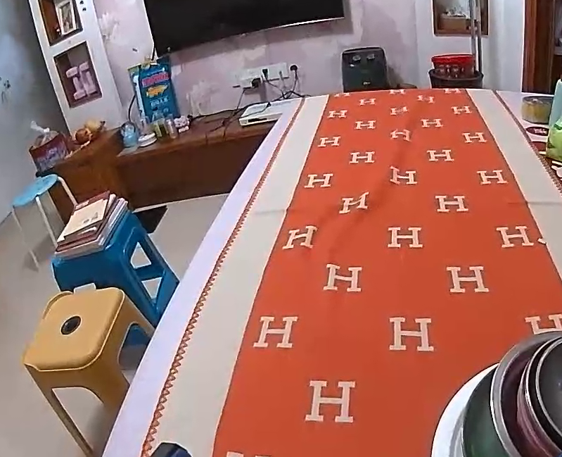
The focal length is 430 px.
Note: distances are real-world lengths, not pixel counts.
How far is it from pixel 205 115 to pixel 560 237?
8.014 ft

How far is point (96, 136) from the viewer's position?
8.432 feet

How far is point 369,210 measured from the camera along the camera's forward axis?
2.126ft

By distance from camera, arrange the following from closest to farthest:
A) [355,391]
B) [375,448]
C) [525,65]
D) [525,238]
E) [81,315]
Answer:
1. [375,448]
2. [355,391]
3. [525,238]
4. [81,315]
5. [525,65]

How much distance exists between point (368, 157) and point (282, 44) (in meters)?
1.812

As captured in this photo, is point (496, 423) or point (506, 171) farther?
point (506, 171)

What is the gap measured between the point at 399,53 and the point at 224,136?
1.038m

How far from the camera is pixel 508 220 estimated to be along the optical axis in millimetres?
563

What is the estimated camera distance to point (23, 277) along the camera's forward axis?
2487 millimetres

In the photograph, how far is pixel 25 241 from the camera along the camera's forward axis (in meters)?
2.672

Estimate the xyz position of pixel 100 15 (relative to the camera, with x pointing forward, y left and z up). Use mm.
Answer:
(2362, 1191, 1398)

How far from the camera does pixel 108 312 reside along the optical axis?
1.098 m

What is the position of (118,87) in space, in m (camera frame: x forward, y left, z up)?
(2.629, 1.090, 0.959)

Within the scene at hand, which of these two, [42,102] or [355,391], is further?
[42,102]

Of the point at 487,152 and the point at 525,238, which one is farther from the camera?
the point at 487,152

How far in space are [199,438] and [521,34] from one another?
2.309 metres

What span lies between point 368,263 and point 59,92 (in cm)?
283.4

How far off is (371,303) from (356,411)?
145 mm

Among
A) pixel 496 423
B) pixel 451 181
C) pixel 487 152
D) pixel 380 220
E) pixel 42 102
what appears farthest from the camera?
pixel 42 102

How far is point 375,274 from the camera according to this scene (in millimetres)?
524

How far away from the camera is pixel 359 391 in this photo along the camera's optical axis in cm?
38.7

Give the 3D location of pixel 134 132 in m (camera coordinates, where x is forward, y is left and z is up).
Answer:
(2.558, 0.917, 0.624)

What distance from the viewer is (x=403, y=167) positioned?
2.448 ft
